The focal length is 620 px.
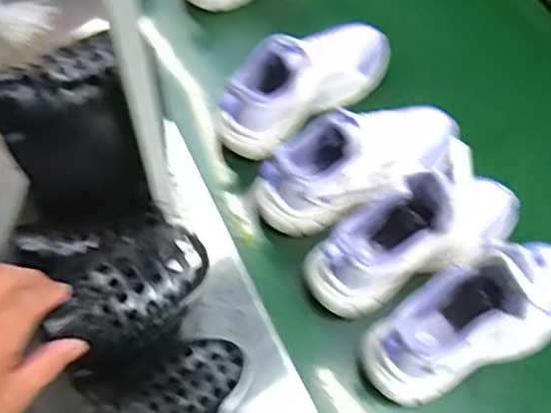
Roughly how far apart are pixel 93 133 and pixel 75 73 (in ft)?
0.194

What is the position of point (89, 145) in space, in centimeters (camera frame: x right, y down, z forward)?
(-17.3, -5.7, 58.0)

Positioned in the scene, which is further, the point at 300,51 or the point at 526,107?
the point at 526,107

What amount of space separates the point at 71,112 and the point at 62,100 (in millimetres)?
14

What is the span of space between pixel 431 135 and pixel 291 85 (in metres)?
0.170

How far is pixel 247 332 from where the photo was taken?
2.049 feet

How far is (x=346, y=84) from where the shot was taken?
0.783 m

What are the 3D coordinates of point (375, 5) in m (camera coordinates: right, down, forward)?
(0.145, -0.291, 0.903)

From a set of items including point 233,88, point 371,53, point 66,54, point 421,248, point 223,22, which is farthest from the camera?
point 223,22

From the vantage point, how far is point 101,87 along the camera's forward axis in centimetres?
53.6

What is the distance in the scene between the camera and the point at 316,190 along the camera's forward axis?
0.662 m

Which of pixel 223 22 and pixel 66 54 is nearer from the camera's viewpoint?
pixel 66 54

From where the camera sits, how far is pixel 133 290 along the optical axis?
1.549 feet

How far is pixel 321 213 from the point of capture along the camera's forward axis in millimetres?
692

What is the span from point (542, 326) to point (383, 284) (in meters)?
0.169

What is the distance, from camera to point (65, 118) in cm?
54.3

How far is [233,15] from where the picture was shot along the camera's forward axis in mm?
913

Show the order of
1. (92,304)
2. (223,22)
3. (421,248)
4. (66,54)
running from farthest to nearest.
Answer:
1. (223,22)
2. (421,248)
3. (66,54)
4. (92,304)

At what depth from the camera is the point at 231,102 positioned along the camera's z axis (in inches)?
27.29

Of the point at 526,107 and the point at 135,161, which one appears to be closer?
the point at 135,161

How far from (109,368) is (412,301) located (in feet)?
0.949

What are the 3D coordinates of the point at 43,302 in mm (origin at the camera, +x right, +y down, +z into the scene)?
(-155, 64, 416)

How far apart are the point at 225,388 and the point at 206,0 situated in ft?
1.831
